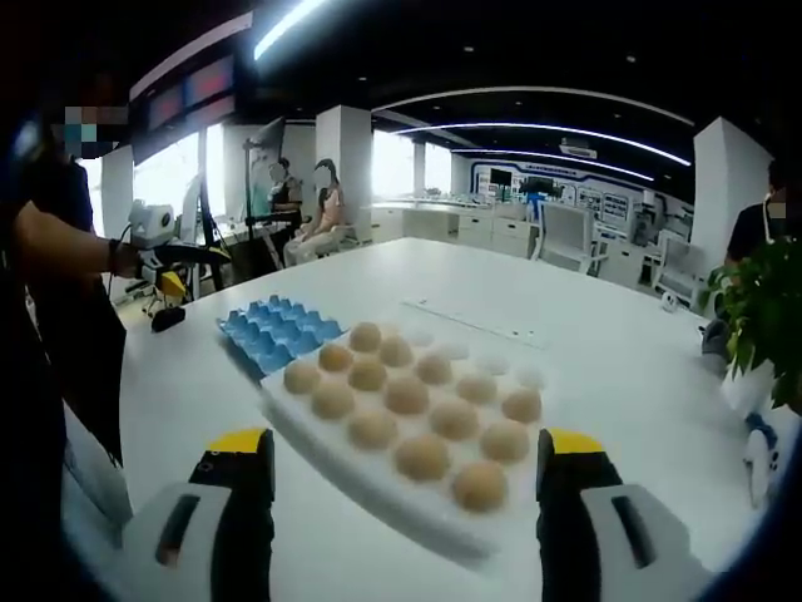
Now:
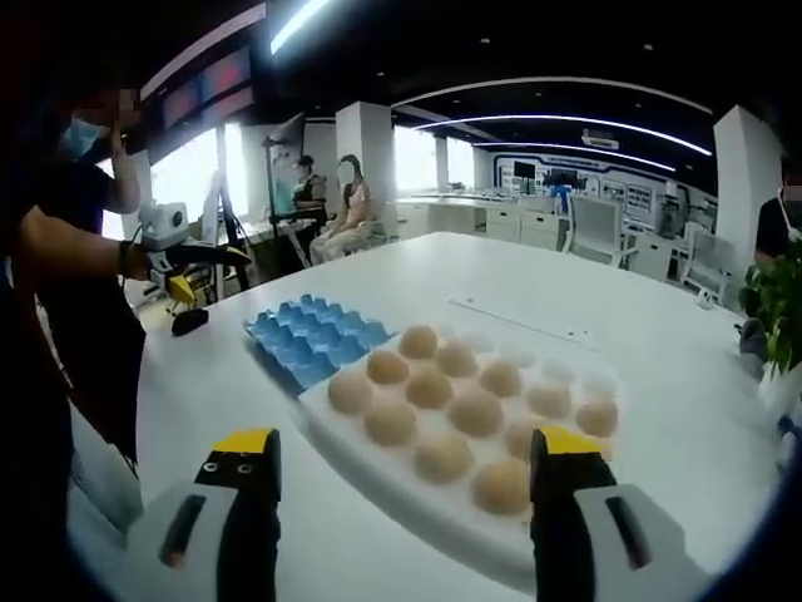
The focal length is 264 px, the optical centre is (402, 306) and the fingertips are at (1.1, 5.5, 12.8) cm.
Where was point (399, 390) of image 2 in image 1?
[342, 376]
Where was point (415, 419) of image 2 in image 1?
[355, 402]
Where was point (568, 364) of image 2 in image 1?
[505, 359]
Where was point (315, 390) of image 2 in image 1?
[274, 376]
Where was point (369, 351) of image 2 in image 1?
[322, 344]
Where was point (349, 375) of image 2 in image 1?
[303, 363]
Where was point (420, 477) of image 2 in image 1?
[358, 453]
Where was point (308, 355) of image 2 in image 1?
[271, 347]
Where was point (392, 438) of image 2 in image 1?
[334, 416]
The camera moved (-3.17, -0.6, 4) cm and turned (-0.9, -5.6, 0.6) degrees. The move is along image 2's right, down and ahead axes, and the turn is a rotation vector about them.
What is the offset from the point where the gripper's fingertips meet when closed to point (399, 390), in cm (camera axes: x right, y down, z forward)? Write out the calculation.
Same point in image 1: (342, 376)
Lens distortion: small
Corrected for the turn = (342, 376) rotated by (0.9, 5.6, -0.6) degrees = (370, 371)
Shift in x = 370 - 399 = -29 px
Pixels from centre = 370 - 402 = -32 px
Depth = (focal length · move right - pixels from centre · move ahead) / shift = (264 · (-3.17) - (-32) · 4) / (-29) = (-836.88 - (-128)) / (-29) = -708.88 / (-29) = 24.4 cm
Right of the camera ≈ -0.4 cm
Down from the camera ≈ 8.1 cm
From the fingertips = (right, down, depth) - fingertips = (-0.4, 8.1, 24.4) - (1.1, 5.5, 12.8) = (-1.5, 2.6, 11.6) cm
Between the fingers? no
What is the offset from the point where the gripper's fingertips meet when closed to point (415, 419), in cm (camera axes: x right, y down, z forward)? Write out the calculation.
Same point in image 1: (355, 402)
Lens distortion: too large to triangulate
Estimated depth ≈ 20.5 cm
Right of the camera ≈ 1.0 cm
Down from the camera ≈ 9.4 cm
From the fingertips = (right, down, depth) - fingertips = (1.0, 9.4, 20.5) - (1.1, 5.5, 12.8) = (-0.1, 3.9, 7.7) cm
Between the fingers? no
